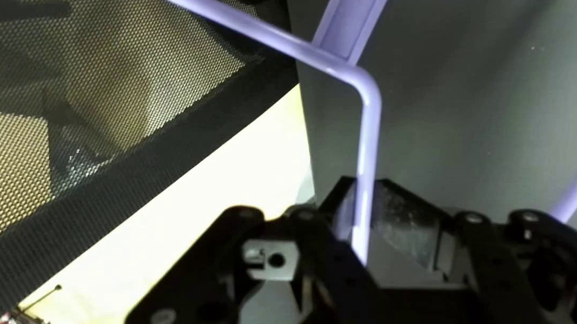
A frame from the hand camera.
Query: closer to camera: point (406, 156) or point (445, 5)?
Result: point (445, 5)
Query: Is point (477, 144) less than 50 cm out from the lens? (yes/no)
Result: Yes.
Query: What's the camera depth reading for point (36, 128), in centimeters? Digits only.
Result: 26.8
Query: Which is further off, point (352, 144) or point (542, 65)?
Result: point (352, 144)
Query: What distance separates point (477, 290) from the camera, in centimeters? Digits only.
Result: 8.6
